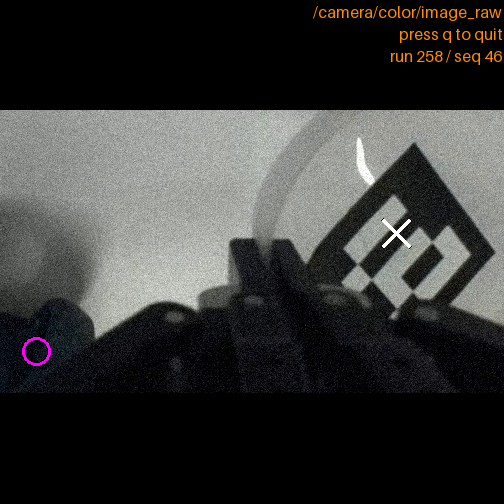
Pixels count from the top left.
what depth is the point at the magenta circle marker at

24.2 centimeters

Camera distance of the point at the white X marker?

19.6 centimeters

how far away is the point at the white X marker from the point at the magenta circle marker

15.7 centimeters

